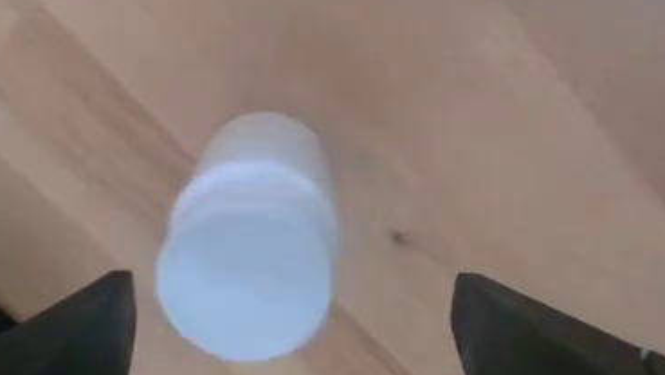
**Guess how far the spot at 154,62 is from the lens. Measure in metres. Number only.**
0.164

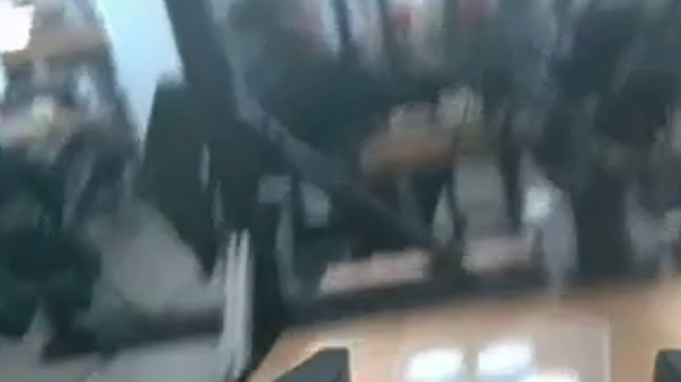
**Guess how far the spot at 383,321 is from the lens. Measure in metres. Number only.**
0.780

